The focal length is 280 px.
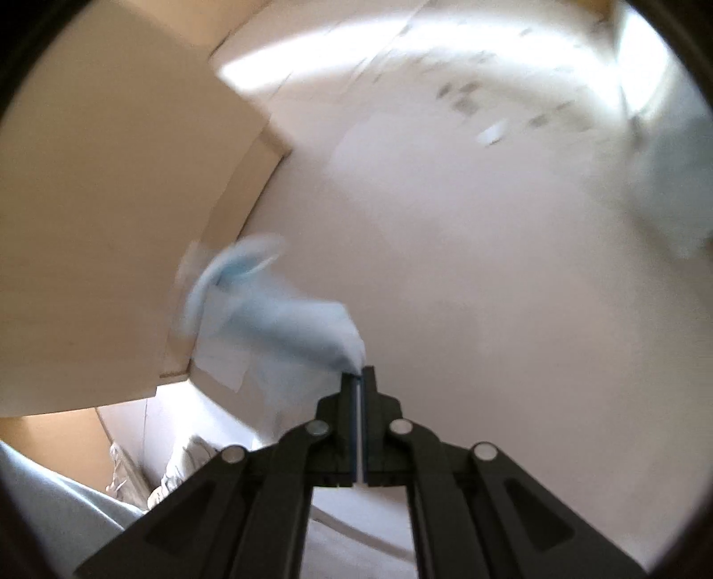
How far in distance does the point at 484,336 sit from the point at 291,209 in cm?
15.1

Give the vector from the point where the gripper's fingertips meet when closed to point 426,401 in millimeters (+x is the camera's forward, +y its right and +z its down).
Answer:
(12, 37, 17)

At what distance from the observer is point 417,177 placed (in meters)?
0.154

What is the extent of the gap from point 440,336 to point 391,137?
13.4cm

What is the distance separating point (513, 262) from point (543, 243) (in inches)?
0.93

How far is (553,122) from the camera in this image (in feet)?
0.397

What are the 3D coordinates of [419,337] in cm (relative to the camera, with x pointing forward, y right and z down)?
(14.6, 3.4, 1.9)

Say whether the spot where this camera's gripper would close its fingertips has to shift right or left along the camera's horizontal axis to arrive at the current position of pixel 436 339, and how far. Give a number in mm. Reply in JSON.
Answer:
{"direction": "right", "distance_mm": 41}

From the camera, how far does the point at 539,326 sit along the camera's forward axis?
0.404 feet

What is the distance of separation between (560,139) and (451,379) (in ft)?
0.574

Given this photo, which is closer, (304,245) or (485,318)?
(485,318)

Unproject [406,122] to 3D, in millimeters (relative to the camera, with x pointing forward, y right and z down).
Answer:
(159, 34, -127)

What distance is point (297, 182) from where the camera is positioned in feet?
0.608

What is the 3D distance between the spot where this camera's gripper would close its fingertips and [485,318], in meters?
0.073

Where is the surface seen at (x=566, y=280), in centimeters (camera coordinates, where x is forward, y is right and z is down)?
(11.9, 11.6, -1.3)

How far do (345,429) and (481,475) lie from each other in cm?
4.1

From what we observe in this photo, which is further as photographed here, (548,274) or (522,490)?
(548,274)

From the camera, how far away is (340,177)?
173 millimetres

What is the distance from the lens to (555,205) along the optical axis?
12.3 centimetres

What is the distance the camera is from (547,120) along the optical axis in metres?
0.123

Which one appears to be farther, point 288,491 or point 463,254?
point 463,254

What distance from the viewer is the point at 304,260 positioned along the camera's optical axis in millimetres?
176

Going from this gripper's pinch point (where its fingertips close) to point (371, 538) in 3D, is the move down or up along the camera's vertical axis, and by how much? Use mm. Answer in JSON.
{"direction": "down", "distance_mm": 129}

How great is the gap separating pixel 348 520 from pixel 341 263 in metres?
0.177

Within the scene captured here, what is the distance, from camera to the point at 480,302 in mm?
136
